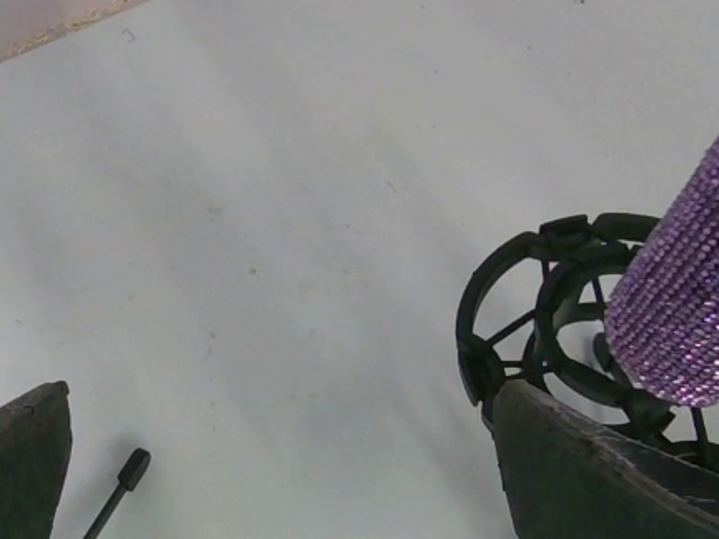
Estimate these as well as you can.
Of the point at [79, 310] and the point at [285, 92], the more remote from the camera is the point at [285, 92].
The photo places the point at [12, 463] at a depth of 0.11 m.
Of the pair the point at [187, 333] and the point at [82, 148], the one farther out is the point at [82, 148].
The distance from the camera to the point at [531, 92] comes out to 0.50 m.
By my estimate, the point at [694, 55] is 0.52 m from the camera.
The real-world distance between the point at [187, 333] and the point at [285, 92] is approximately 0.19 m.
